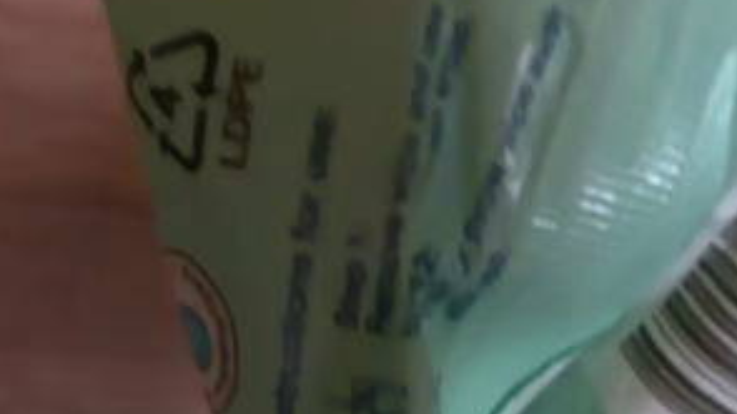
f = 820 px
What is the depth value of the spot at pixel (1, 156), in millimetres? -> approx. 303 mm
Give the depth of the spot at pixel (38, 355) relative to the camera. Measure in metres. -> approx. 0.317 m
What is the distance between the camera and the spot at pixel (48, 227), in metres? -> approx. 0.308 m
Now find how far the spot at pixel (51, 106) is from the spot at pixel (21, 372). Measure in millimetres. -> approx. 102 mm
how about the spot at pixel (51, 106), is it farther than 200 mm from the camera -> yes
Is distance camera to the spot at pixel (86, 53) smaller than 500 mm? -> yes
